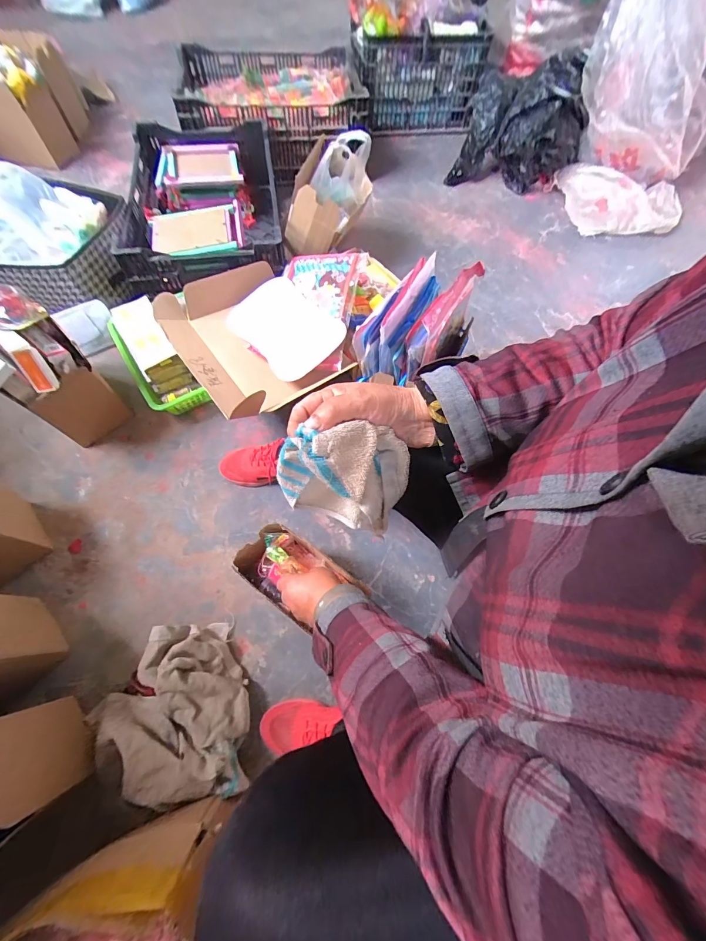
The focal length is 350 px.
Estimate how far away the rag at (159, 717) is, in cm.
57.5
